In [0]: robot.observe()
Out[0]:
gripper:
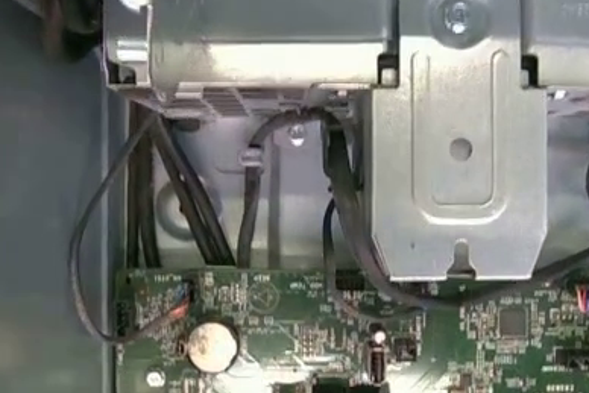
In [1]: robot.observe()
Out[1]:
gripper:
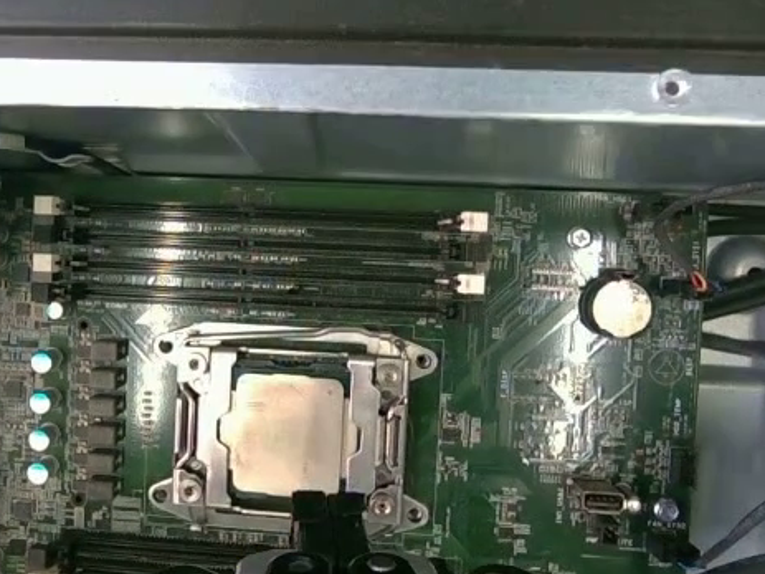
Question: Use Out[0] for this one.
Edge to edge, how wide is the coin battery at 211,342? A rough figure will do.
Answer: Best guess: 2 cm.

